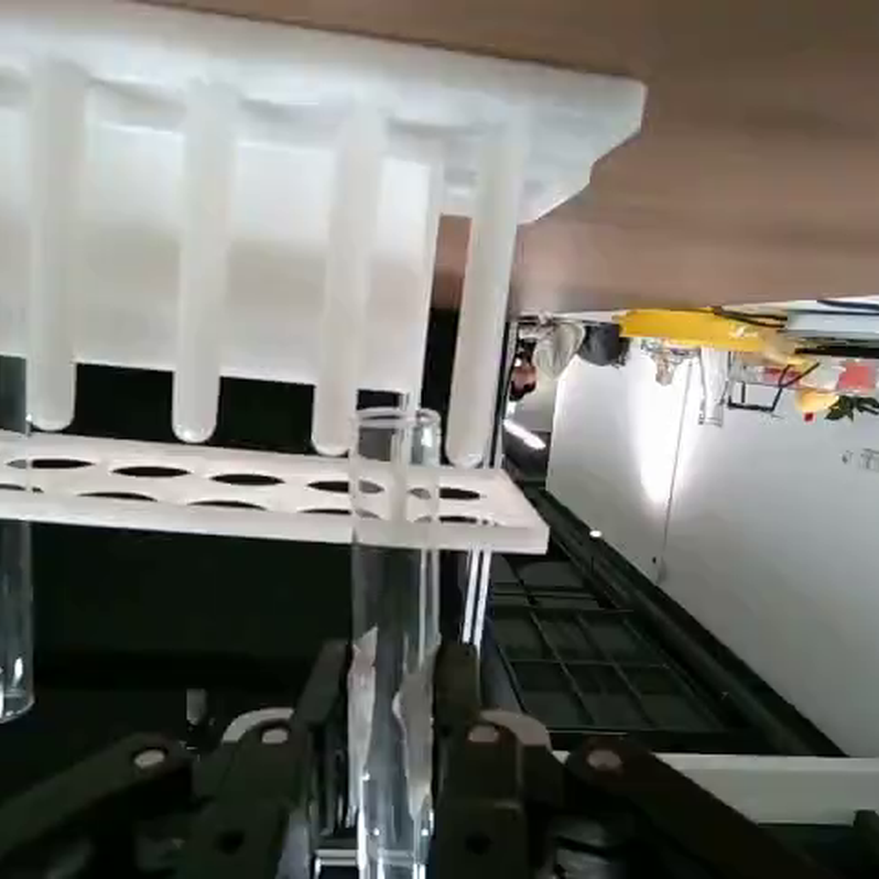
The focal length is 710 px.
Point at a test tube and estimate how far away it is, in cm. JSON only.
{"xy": [396, 440], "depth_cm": 13.4}
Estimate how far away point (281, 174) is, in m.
0.166
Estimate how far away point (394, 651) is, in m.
0.137
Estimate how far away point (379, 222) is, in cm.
17.0
